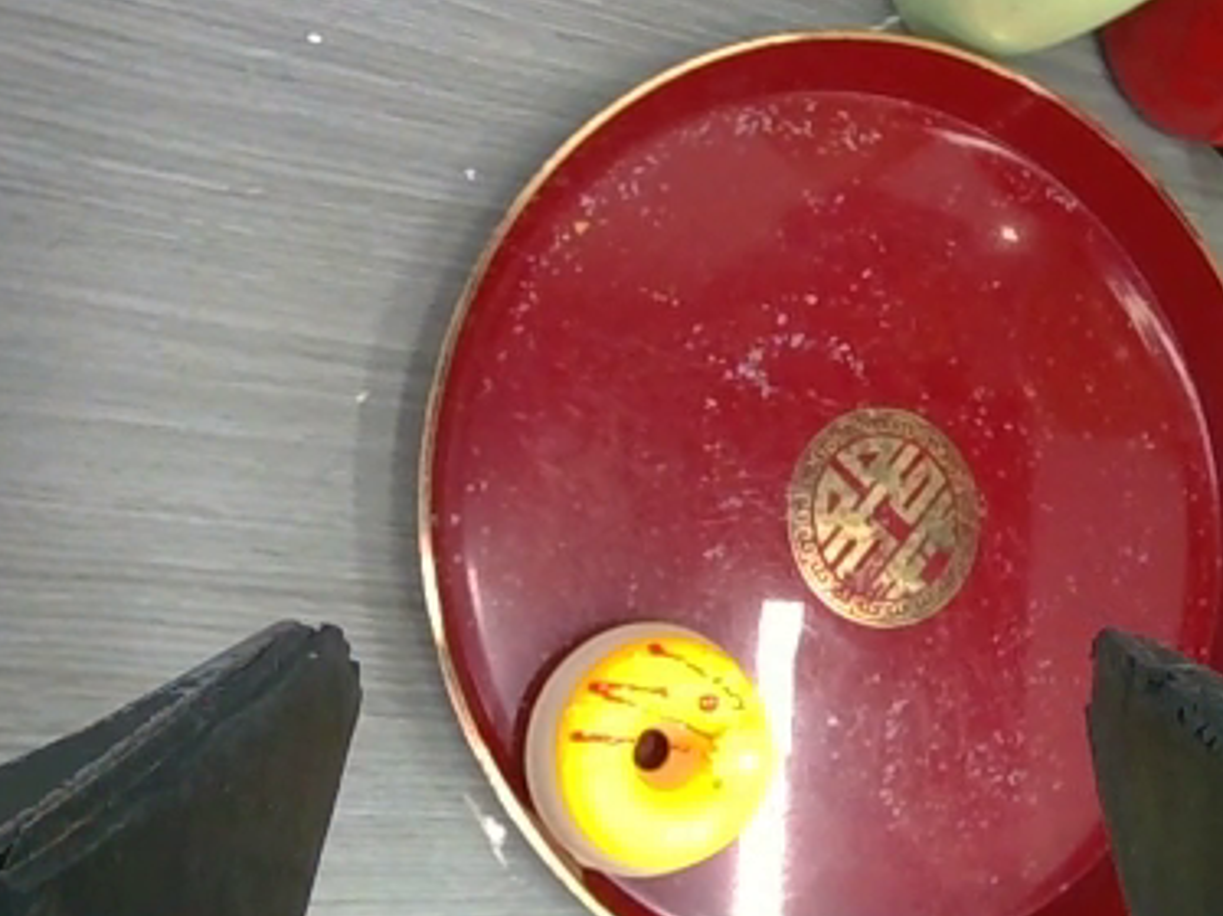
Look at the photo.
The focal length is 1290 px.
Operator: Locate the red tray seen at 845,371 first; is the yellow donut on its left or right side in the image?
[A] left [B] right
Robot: A
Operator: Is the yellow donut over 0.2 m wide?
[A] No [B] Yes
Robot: A
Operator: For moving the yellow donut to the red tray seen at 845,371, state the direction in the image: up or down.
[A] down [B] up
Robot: B
